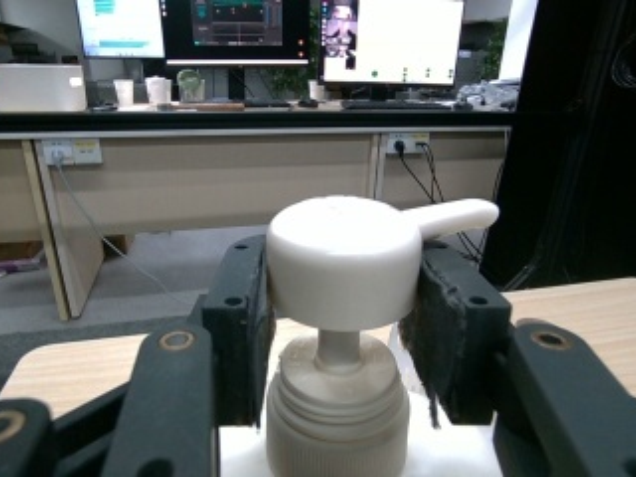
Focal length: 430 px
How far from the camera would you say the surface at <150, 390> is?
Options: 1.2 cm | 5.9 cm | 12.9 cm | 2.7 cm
5.9 cm
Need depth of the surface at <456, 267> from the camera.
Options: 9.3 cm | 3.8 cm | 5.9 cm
9.3 cm
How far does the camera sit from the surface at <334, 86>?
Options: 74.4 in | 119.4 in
74.4 in
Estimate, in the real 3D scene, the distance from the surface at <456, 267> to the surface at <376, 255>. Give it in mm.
22 mm
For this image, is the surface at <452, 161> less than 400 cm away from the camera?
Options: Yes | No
Yes
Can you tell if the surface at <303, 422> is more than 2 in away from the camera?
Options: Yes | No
Yes
